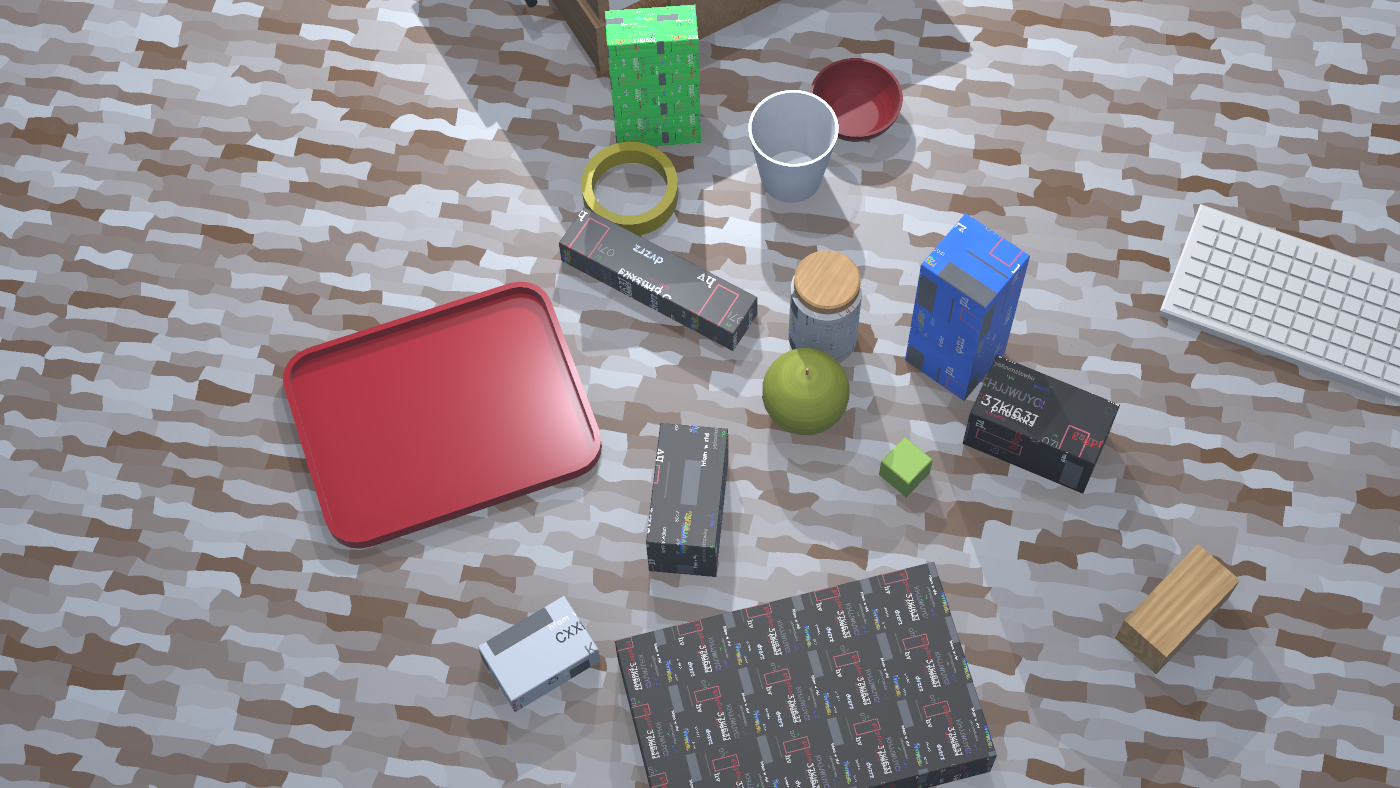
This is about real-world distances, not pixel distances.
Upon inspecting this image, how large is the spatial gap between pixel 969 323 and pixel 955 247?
71mm

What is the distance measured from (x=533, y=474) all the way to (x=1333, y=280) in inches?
31.54

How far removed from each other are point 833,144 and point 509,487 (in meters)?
0.457

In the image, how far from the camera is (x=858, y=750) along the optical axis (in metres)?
1.816

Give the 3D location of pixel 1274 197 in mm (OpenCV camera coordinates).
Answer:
(578, -198, 2109)

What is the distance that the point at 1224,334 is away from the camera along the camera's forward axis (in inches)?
80.02

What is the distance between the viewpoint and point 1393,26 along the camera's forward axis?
2.195 m

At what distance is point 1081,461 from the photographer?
191.7 cm

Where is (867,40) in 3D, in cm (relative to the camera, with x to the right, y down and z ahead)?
(17.6, -37.0, 219.7)

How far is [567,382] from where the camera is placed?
202.9 centimetres

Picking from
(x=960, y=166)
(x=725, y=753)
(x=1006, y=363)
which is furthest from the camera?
(x=960, y=166)

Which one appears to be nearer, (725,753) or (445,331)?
(725,753)

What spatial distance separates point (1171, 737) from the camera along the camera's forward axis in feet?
6.145

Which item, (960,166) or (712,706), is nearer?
(712,706)

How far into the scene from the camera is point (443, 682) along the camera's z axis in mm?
1905

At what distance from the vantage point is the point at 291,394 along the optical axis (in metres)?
2.013

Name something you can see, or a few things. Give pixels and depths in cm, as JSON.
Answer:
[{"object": "box", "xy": [1040, 423], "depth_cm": 192.8}]

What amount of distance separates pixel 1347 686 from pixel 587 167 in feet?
2.887
